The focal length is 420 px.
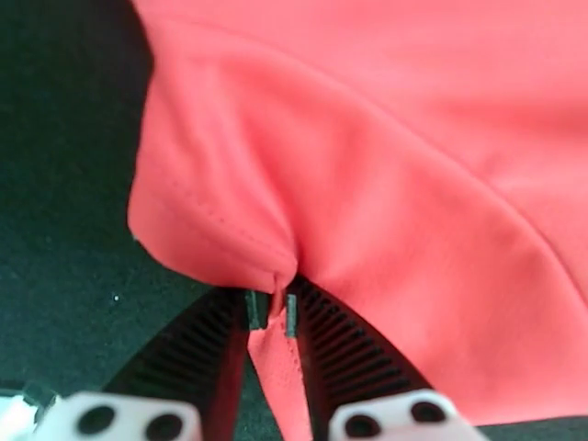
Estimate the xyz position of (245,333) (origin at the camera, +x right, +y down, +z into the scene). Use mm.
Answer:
(-12, 32, 113)

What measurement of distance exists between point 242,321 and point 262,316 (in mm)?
12

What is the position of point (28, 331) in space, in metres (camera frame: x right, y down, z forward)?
(-0.094, 0.042, 0.152)

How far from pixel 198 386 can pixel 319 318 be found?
34mm

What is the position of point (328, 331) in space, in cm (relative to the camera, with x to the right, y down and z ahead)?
(1.0, 2.8, 10.1)

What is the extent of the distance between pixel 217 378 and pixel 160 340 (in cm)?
1.8

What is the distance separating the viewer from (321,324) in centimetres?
10.4

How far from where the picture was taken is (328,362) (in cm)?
9.1

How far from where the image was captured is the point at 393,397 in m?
0.079

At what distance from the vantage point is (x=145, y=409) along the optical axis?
2.93 inches

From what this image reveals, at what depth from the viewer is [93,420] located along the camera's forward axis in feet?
0.238

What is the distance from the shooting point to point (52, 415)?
73 mm

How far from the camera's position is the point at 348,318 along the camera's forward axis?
0.105 m

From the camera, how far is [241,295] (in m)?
0.115

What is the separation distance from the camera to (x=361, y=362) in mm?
91
